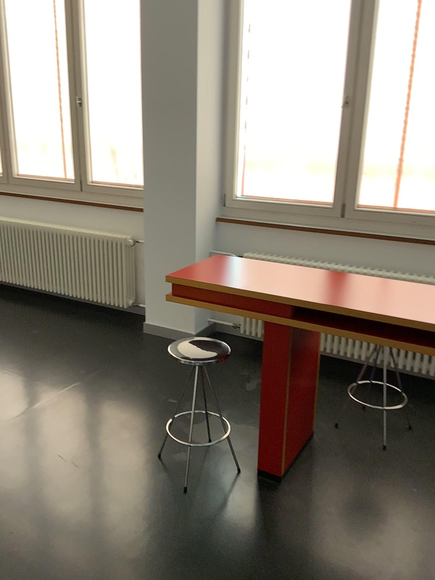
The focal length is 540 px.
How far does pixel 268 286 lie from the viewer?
233cm

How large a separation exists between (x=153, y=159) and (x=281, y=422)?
2.12 metres

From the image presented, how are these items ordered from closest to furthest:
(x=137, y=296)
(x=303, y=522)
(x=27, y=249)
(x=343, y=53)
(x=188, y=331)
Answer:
1. (x=303, y=522)
2. (x=343, y=53)
3. (x=188, y=331)
4. (x=137, y=296)
5. (x=27, y=249)

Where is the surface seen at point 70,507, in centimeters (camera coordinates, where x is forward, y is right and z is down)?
(224, -62, 91)

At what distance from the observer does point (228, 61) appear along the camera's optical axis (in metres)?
3.68

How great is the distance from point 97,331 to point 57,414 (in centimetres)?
126

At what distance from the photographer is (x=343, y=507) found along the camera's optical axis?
7.50 feet

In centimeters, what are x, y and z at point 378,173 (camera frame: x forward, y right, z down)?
(347, 104, -75)

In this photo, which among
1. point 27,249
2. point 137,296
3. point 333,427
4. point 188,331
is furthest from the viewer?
point 27,249

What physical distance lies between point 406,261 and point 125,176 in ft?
7.80

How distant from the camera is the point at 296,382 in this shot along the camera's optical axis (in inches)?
96.2

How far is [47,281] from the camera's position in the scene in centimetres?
472

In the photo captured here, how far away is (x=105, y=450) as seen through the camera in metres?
2.65

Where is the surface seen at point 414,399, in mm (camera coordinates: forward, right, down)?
(3288, 1200, 670)

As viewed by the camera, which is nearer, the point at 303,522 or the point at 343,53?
the point at 303,522

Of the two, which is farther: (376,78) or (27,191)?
(27,191)

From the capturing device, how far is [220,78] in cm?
372

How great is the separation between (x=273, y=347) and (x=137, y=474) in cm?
86

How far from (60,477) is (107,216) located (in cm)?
252

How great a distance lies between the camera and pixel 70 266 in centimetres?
456

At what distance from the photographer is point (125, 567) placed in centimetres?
194

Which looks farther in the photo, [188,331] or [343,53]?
[188,331]

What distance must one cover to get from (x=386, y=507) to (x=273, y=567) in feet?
2.05
